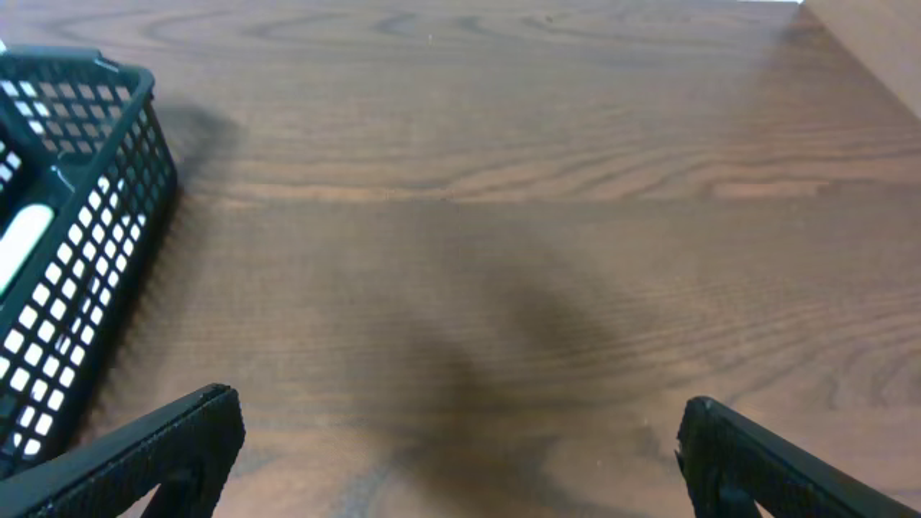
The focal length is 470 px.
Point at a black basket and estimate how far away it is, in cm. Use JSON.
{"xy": [101, 192], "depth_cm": 26.0}
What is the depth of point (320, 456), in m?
0.255
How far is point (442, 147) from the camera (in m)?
0.404
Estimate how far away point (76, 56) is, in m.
0.294
